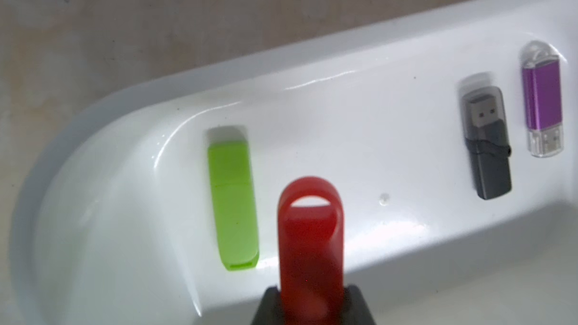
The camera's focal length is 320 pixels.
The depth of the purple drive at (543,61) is 15.7 cm.
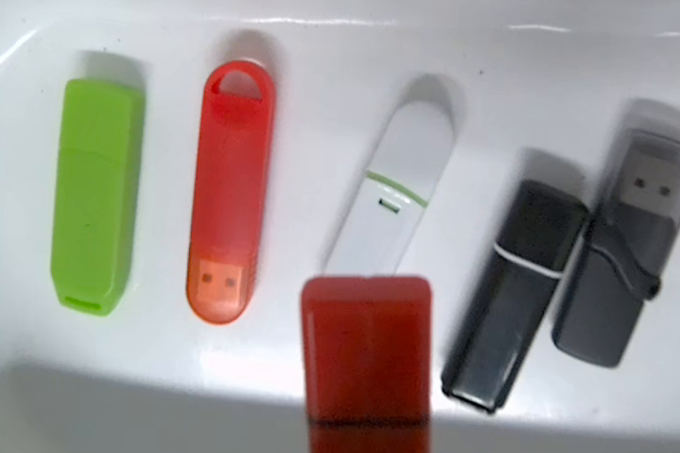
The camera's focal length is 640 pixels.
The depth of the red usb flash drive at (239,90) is 15.5 cm.
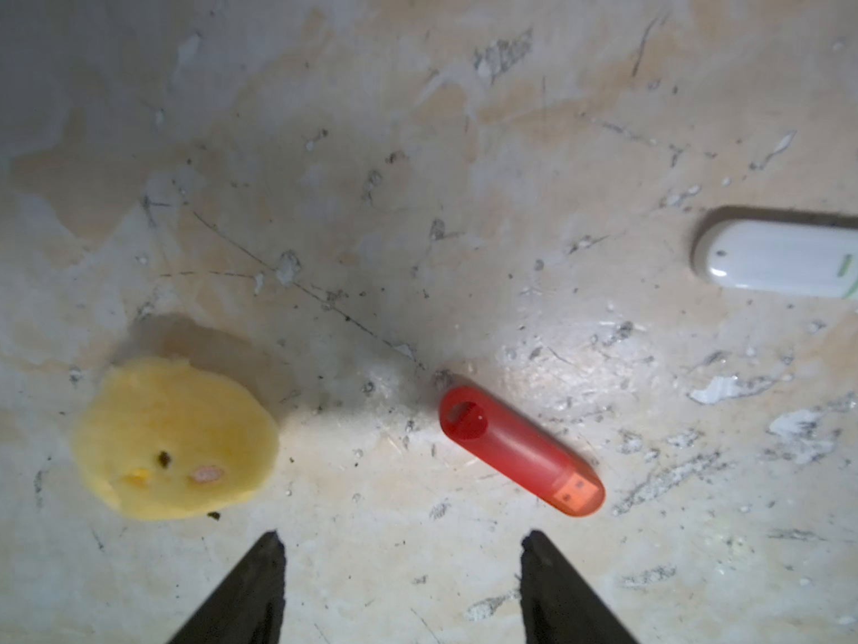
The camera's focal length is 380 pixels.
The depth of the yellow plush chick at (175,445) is 10.3 cm.
